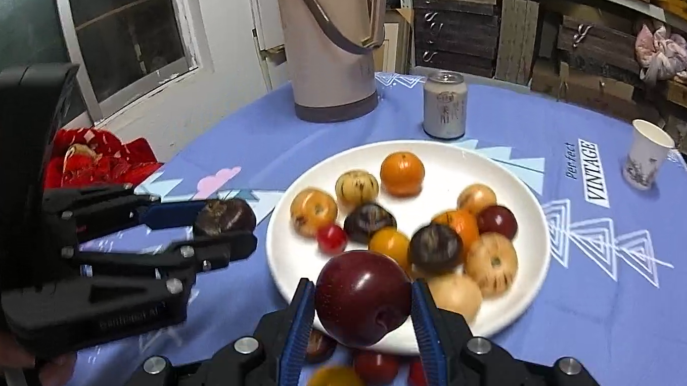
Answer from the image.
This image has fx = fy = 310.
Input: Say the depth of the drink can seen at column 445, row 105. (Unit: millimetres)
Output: 404 millimetres.
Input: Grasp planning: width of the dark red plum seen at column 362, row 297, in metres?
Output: 0.038 metres.
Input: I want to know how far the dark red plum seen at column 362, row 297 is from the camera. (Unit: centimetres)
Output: 10.9 centimetres.
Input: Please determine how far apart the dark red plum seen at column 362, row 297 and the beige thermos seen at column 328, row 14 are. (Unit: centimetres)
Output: 44.0 centimetres.
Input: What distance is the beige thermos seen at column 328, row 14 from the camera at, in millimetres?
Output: 400 millimetres.
